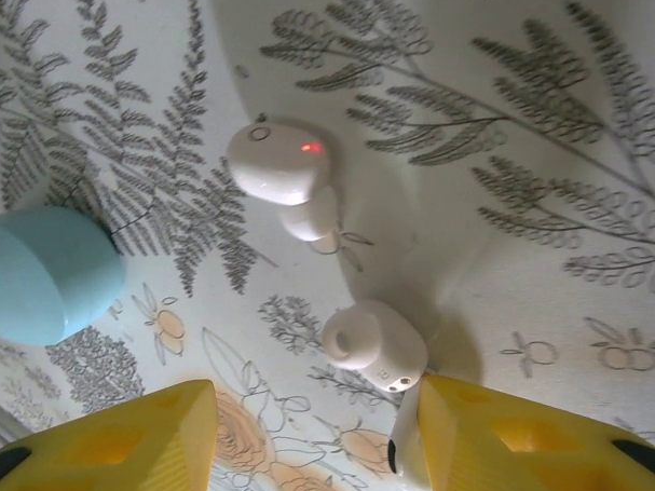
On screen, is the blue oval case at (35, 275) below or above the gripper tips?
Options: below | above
above
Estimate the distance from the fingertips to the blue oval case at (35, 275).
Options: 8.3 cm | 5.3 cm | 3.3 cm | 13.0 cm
8.3 cm
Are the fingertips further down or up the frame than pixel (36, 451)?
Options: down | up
up
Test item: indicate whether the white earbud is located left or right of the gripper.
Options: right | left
right
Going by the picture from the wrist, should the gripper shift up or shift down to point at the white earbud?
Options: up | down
up
